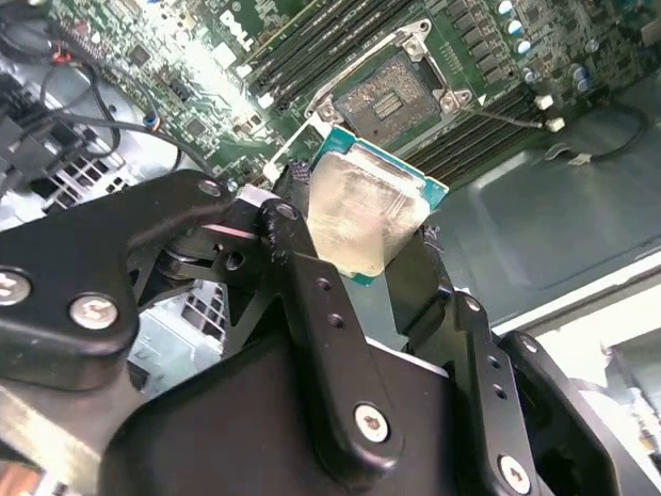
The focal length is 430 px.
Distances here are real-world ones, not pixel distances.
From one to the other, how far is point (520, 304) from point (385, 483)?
0.191m

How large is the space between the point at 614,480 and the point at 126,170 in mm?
363

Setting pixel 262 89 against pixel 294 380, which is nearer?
pixel 294 380

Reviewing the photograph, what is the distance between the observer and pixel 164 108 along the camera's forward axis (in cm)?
30.3

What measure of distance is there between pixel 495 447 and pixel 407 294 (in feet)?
0.233

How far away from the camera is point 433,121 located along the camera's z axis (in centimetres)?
30.4

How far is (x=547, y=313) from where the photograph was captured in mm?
212

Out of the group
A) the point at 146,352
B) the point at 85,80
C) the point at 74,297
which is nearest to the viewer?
the point at 74,297

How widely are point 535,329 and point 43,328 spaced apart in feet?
0.718

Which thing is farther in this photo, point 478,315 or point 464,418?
point 478,315

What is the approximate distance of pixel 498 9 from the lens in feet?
0.841

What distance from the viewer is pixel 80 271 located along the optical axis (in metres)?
0.065

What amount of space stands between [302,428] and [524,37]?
294mm

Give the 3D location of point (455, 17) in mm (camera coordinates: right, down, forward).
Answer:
(79, -146, 265)

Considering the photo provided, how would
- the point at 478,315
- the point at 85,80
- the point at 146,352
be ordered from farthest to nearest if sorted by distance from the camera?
1. the point at 146,352
2. the point at 85,80
3. the point at 478,315

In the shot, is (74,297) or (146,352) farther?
(146,352)

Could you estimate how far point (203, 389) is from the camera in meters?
0.062

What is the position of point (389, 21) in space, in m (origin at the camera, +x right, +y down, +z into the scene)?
(0.037, -0.143, 0.265)

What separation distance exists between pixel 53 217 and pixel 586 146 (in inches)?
12.10

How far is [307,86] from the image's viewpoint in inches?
11.36

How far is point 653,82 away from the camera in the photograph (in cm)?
24.8

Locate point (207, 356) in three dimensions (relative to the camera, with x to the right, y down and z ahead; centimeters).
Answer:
(-9.9, 8.7, 34.0)

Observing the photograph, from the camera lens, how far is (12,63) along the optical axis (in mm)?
269
